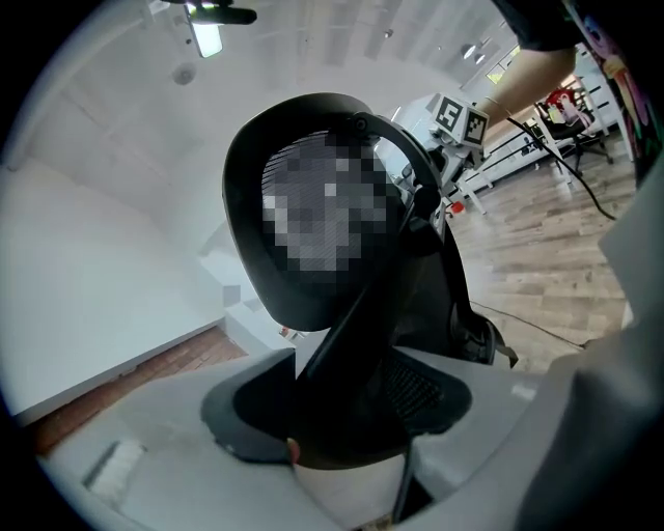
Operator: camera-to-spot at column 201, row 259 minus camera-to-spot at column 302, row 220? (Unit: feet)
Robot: 3.8 ft
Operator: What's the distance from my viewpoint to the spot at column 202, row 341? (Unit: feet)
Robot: 3.0 ft
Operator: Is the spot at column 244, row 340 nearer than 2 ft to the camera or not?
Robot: no
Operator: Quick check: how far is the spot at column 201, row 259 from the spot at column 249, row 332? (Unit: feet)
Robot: 2.9 ft
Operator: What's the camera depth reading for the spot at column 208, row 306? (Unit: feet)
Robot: 3.7 ft
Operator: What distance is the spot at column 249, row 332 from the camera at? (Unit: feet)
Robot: 4.2 ft
